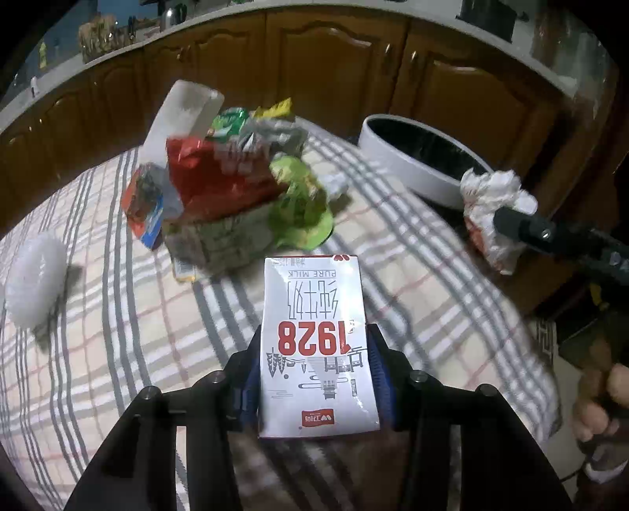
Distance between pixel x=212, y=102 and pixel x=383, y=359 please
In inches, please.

8 inches

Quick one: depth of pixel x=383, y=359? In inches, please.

4 inches

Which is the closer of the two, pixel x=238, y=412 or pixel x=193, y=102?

pixel x=238, y=412

